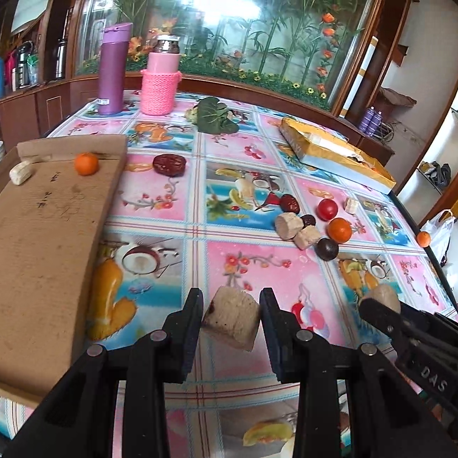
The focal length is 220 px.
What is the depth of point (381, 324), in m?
0.125
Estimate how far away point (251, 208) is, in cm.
26.0
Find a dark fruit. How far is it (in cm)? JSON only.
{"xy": [325, 248], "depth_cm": 22.4}
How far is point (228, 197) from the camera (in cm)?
26.3
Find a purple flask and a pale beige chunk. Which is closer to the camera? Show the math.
Purple flask: at (108, 107), depth: about 35.7 cm
Pale beige chunk: at (307, 236), depth: about 21.8 cm
Depths: 21.8 < 35.7
Closer: pale beige chunk
